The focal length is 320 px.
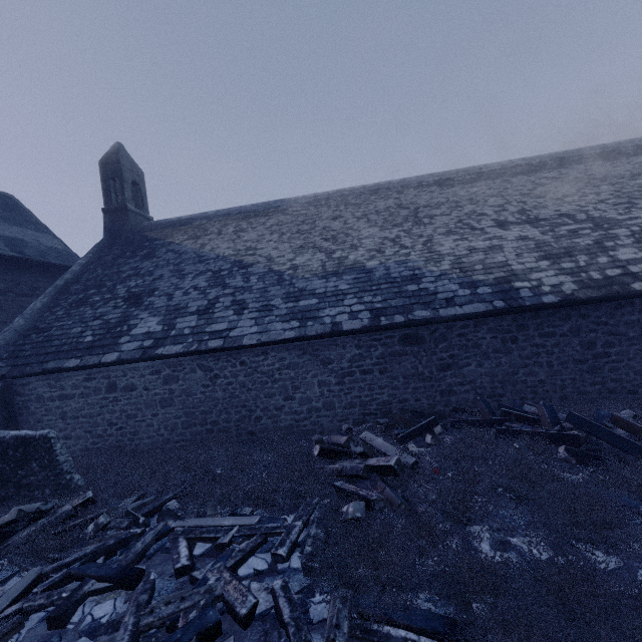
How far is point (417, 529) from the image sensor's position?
159 inches

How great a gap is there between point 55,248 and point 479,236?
18.7 metres

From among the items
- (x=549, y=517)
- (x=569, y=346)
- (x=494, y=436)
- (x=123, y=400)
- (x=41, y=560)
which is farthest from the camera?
(x=123, y=400)

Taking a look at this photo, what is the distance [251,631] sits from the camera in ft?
11.0

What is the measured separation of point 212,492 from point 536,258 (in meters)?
9.87

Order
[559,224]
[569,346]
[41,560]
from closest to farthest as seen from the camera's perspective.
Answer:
[41,560] → [569,346] → [559,224]

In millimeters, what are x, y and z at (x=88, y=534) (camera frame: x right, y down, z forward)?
(-3733, 3427, 5160)

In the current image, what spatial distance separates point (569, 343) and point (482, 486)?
196 inches

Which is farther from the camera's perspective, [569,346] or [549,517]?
[569,346]

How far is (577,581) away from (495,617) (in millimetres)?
887

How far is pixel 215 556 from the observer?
461 centimetres

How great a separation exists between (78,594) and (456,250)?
10809 millimetres

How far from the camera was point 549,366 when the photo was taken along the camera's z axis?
791cm

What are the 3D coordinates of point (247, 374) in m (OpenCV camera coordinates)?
(-1.98, 1.44, 8.64)

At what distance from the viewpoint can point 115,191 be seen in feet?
50.7

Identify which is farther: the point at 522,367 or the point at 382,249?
the point at 382,249

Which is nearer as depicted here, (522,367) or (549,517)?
(549,517)

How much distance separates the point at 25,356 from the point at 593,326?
51.1 feet

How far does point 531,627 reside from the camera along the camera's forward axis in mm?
2736

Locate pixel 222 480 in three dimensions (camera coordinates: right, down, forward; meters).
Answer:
(-1.96, 3.17, 6.37)

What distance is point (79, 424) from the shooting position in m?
9.12

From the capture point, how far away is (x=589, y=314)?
7809mm

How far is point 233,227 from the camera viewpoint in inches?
541
